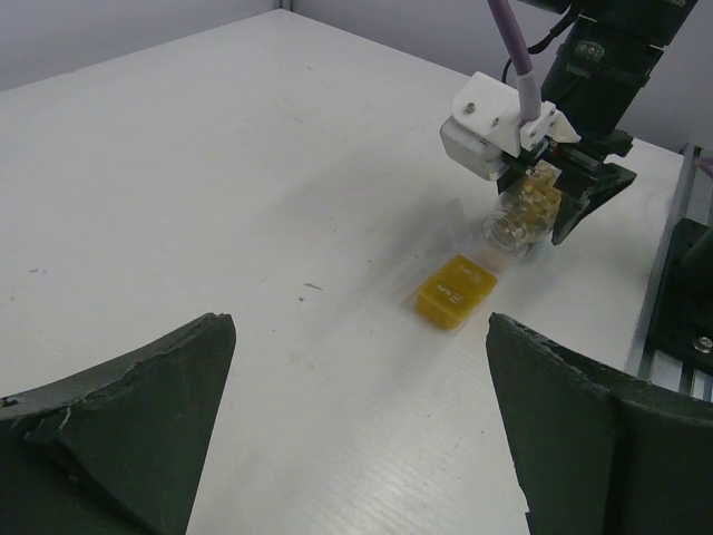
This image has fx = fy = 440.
Say the depth of the vial at (515,226). Tell me briefly.
Answer:
The distance from the camera to the vial at (515,226) is 348 mm.
Say the depth of the spot at (124,173). Tell me briefly.
Answer:
The distance from the camera to the spot at (124,173) is 427 mm.
Say the depth of the spot at (397,445). Tell me briefly.
Answer:
The distance from the camera to the spot at (397,445) is 274 mm.
Say the depth of the spot at (572,501). Tell me briefly.
Answer:
The distance from the camera to the spot at (572,501) is 88 mm.
